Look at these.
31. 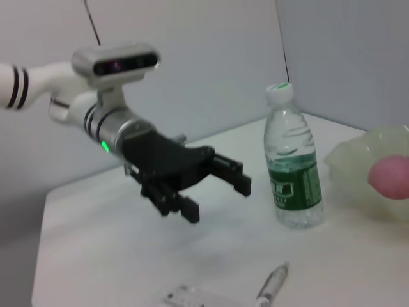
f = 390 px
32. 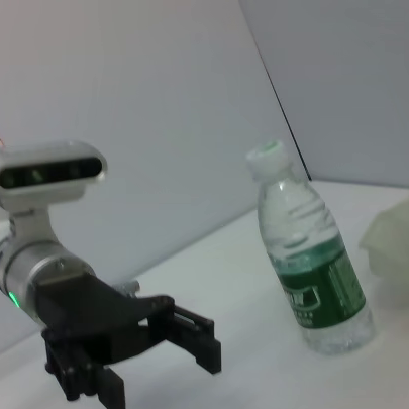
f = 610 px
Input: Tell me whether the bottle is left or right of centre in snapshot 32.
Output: Right
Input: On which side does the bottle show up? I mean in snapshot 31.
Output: Right
